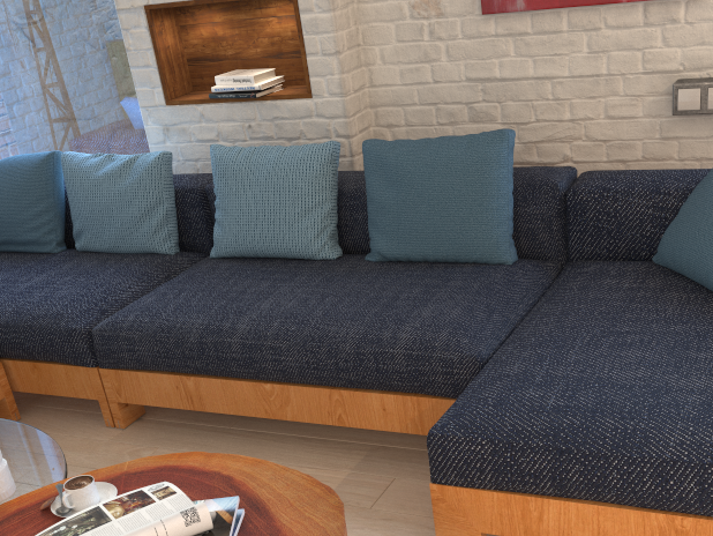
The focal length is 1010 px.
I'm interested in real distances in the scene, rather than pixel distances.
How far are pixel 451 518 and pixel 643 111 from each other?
5.88 ft

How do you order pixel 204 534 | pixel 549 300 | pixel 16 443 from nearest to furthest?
pixel 204 534, pixel 16 443, pixel 549 300

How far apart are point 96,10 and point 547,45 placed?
2.03 m

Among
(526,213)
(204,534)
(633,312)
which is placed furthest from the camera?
(526,213)

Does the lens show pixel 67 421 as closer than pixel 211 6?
Yes

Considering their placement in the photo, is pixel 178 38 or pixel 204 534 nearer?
pixel 204 534

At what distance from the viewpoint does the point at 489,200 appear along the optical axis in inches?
131

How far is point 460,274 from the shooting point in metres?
3.31

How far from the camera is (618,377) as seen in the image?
2.47 meters

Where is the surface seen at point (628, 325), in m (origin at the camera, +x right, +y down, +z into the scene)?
(0.74, 0.15, 2.75)

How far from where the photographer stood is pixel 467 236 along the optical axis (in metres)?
3.37

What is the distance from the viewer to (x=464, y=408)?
2476mm

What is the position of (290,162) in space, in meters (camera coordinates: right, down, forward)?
(-0.23, -0.36, 3.68)

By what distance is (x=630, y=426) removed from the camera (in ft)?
7.41

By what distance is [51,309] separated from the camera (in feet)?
11.9

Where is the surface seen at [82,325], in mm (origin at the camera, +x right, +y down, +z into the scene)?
(-935, 197, 3495)

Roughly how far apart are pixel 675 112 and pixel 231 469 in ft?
6.80

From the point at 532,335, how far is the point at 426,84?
1448mm

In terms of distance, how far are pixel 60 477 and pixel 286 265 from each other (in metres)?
1.44

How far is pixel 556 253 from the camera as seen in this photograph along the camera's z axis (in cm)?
346

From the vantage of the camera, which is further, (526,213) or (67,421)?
(67,421)

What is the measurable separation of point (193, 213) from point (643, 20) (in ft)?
5.86

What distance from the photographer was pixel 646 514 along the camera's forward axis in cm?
221
